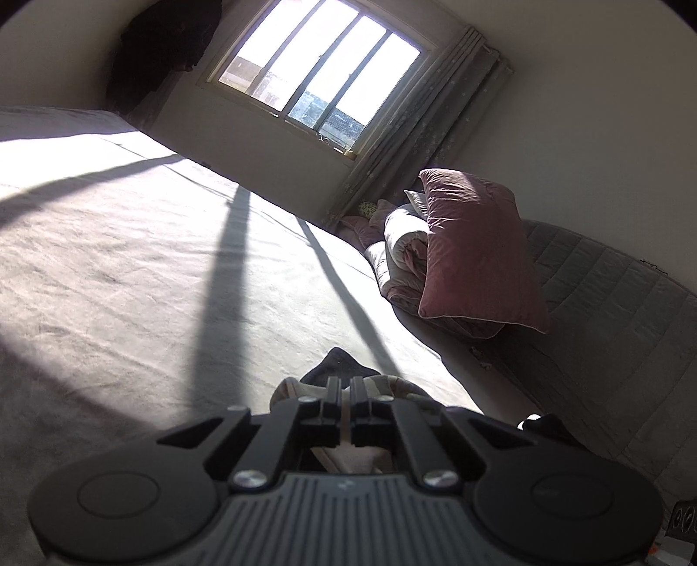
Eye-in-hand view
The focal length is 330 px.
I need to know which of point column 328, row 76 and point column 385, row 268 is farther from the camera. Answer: point column 328, row 76
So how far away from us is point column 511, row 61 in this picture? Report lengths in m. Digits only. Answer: 2.03
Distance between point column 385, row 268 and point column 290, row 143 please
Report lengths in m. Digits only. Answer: 1.68
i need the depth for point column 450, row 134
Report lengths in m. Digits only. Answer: 2.32
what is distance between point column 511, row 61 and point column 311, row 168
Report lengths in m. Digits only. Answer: 2.13
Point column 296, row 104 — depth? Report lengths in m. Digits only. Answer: 2.25
